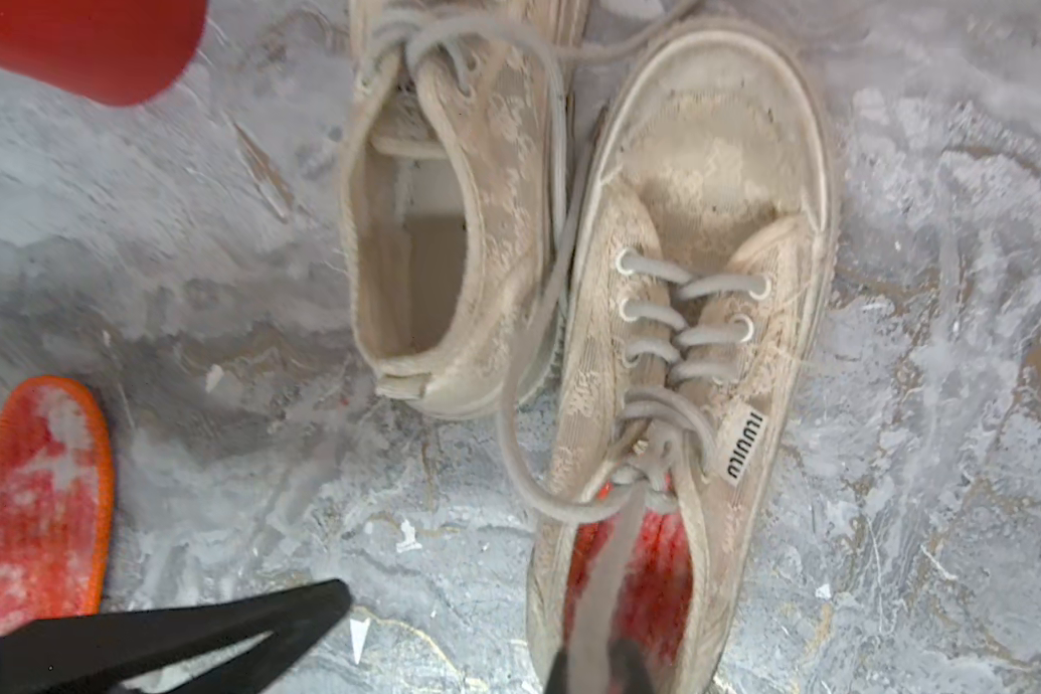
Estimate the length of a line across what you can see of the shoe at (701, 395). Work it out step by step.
Physical size ≈ 8.0 cm
Edge pixels: (564, 355), (785, 420)
Size in the image = sqrt((785 - 564)^2 + (420 - 355)^2) = 230 px
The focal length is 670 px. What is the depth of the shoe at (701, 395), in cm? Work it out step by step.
Distance = focal length * physical size / size in the image = 670 * 8.0 / 230 = 23.3 cm
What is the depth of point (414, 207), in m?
0.243
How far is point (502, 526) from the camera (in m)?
0.299
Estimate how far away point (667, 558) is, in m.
0.219
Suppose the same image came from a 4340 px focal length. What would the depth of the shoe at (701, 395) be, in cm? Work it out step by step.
Distance = focal length * physical size / size in the image = 4340 * 8.0 / 230 = 151.0 cm
